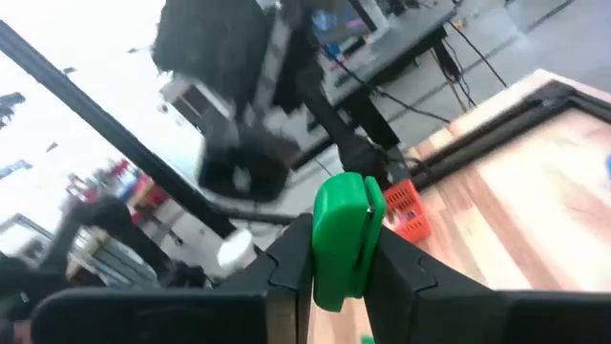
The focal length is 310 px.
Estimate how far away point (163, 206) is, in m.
4.00
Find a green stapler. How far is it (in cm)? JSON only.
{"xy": [346, 234], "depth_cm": 8.0}
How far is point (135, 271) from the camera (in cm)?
319.0
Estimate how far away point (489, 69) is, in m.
2.50
